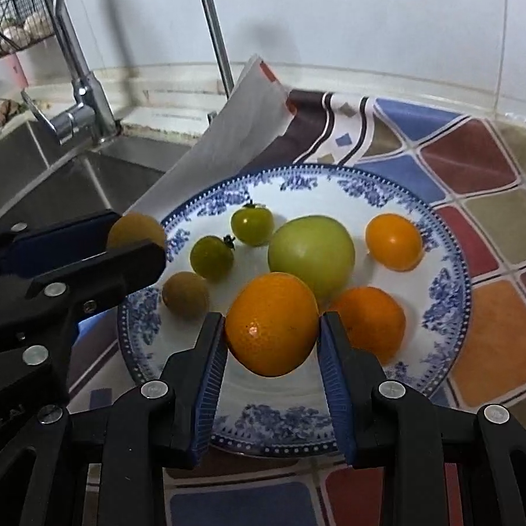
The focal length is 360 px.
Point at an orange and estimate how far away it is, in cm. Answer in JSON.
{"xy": [271, 322], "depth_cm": 10.7}
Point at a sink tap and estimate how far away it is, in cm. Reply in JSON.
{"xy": [87, 115], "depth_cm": 43.4}
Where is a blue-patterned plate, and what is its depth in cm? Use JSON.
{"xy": [265, 417], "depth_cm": 15.3}
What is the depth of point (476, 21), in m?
0.219
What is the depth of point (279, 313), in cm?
10.8
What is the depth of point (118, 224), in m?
0.145
